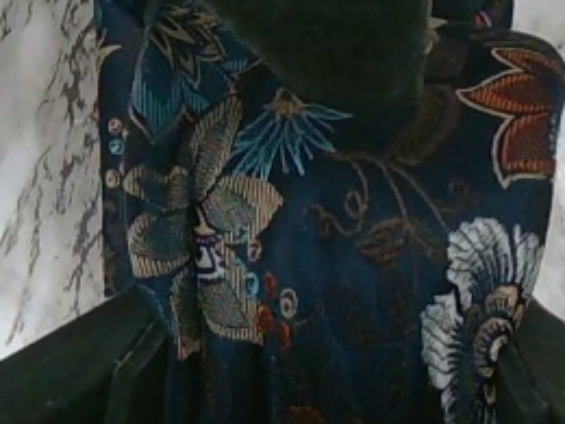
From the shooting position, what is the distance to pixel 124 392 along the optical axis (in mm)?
83

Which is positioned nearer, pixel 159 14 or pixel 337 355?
pixel 337 355

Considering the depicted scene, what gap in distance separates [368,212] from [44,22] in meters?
0.098

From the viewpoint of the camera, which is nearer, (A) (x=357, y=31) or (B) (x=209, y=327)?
(A) (x=357, y=31)

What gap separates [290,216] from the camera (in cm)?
10.1

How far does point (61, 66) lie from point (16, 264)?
1.51 inches

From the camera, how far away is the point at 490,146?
0.099 metres

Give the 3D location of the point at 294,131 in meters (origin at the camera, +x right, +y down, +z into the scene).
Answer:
(0.002, -0.010, 0.106)

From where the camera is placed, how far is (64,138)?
0.546 feet

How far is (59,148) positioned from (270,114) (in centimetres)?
7.0

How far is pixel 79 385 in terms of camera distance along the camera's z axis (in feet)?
0.277

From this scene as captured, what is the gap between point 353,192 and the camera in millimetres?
98

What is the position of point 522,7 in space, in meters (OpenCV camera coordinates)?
(0.048, -0.041, 0.163)

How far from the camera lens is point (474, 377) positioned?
0.087 meters

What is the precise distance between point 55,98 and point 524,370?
0.369 feet

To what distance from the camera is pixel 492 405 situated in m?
0.076

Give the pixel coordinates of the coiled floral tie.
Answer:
[329,209]

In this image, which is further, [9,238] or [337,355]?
[9,238]
